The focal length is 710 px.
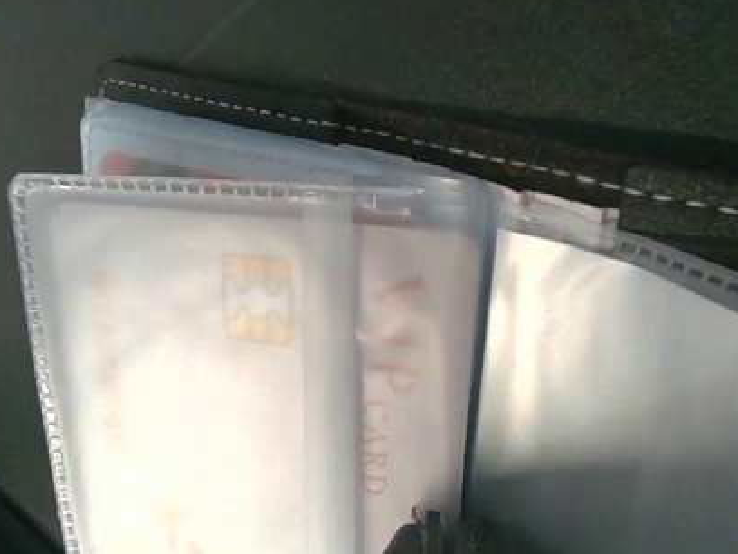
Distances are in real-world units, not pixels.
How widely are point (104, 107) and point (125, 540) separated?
63 mm

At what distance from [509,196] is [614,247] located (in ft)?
0.043

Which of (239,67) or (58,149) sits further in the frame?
(58,149)

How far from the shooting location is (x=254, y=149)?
3.76 inches

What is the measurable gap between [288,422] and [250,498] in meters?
0.013

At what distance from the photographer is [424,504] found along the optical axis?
0.281ft

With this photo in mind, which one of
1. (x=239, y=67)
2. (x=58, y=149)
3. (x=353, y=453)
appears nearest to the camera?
(x=353, y=453)

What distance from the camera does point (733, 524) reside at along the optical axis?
6.3 cm

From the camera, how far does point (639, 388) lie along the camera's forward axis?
68 mm

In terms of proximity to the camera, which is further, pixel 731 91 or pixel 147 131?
pixel 147 131

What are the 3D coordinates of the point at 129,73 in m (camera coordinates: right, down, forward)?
(-0.041, -0.035, 0.128)

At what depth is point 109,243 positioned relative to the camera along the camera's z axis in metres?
0.087

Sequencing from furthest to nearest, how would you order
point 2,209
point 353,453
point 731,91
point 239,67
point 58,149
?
point 2,209 > point 58,149 > point 239,67 > point 353,453 > point 731,91

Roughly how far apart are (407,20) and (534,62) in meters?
0.019

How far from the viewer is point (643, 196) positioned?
69 millimetres

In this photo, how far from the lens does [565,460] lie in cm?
7.4

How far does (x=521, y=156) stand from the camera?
0.079 metres

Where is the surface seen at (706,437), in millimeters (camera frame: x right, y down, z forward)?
(32, 15, 64)

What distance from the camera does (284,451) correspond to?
9.0 centimetres

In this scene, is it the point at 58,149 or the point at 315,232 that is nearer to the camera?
the point at 315,232

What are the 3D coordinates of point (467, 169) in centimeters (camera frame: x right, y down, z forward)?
(1.2, -1.3, 8.4)

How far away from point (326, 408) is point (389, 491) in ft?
0.043
